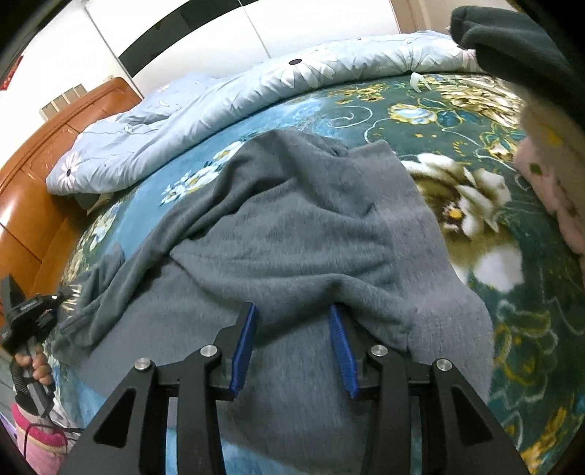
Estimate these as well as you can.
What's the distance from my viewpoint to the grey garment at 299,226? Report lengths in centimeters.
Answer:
around 15.9 cm
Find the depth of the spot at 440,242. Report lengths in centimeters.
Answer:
around 11.4 cm
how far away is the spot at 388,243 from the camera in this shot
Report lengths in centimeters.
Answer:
around 12.5 cm
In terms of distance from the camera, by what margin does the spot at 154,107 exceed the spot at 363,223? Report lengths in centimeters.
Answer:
around 52.7 cm
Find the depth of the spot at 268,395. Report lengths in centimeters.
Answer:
around 11.3 cm
